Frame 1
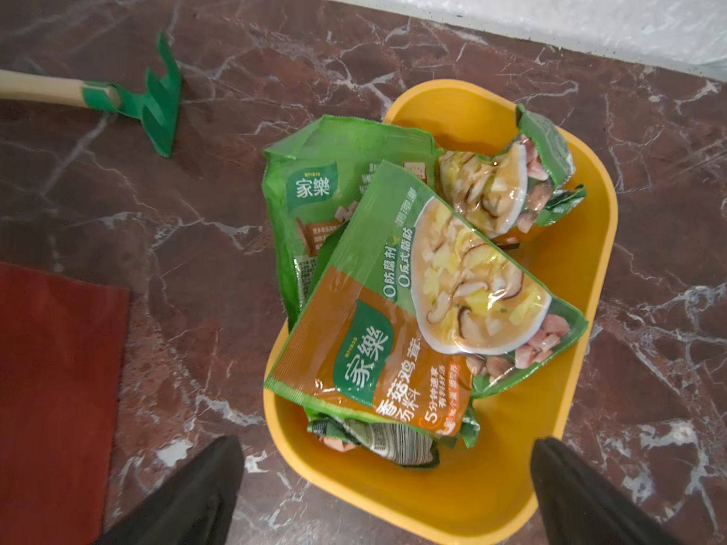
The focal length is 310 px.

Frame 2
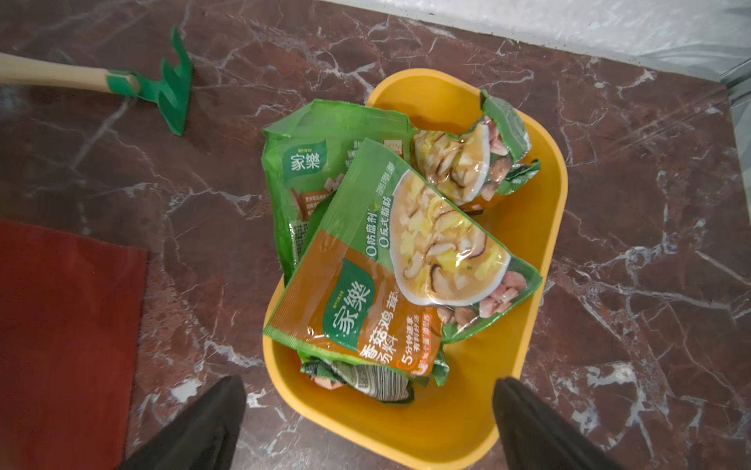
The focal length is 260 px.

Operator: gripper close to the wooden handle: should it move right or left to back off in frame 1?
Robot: right
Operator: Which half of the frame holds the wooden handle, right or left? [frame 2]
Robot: left
